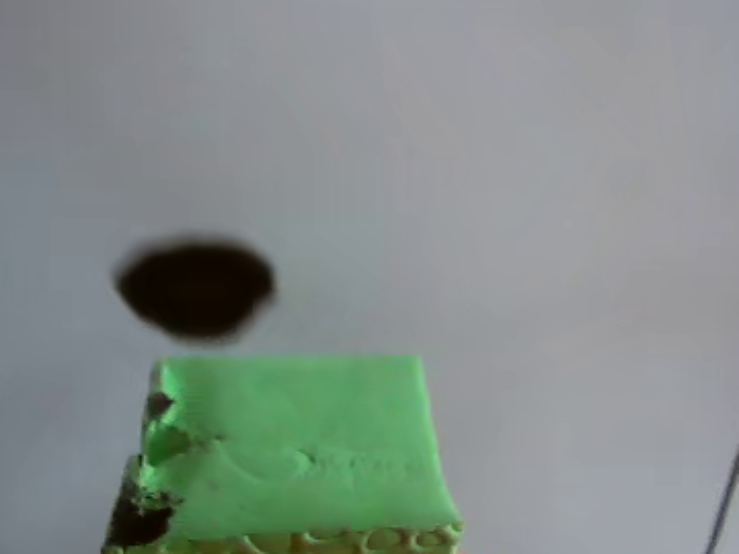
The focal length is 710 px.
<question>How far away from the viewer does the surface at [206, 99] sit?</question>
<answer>Roughly 0.118 meters.</answer>
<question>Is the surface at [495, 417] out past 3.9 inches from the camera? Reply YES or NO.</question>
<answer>YES</answer>
